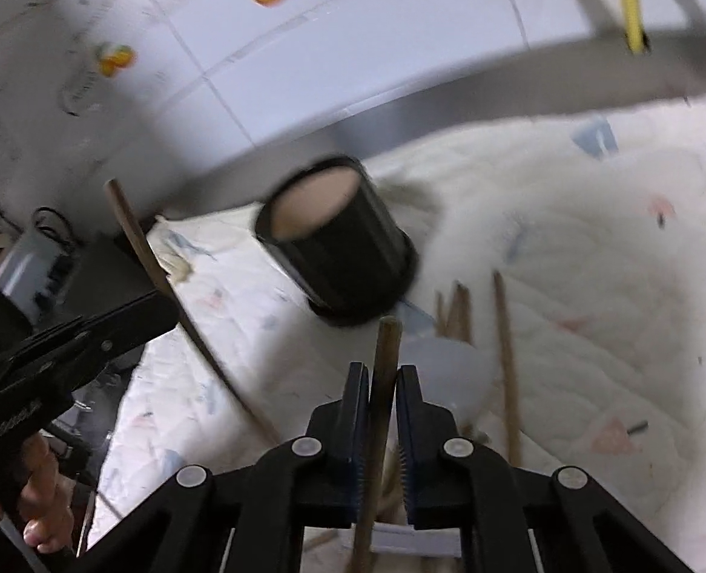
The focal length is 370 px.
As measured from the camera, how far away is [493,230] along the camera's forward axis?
314 mm

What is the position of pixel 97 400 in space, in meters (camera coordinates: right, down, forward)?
(-0.374, 0.167, 0.428)

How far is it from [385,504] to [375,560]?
41 millimetres

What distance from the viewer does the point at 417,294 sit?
31.6 centimetres

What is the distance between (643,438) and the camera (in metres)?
0.158

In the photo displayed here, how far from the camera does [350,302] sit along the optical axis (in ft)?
1.019

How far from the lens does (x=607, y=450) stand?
0.550 feet

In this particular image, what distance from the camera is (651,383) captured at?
174 mm

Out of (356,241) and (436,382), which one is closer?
(436,382)

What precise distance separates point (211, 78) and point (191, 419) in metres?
0.374

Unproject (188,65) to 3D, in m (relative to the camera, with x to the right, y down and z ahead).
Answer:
(-0.192, -0.248, 0.338)

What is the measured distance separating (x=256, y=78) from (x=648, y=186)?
412mm

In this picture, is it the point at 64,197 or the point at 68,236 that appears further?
the point at 68,236

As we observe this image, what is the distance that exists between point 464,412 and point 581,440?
0.082m

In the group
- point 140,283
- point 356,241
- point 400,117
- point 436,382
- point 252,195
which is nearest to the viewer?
point 436,382

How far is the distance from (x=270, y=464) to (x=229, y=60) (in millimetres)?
403

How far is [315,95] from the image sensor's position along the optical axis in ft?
1.198

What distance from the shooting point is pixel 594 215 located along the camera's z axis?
266 mm

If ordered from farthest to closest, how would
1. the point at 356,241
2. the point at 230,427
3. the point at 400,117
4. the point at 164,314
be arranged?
the point at 400,117
the point at 230,427
the point at 356,241
the point at 164,314

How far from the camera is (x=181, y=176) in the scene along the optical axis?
469mm

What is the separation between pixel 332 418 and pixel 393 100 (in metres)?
0.331

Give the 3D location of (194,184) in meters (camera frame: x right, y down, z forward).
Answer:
(-0.218, -0.136, 0.460)
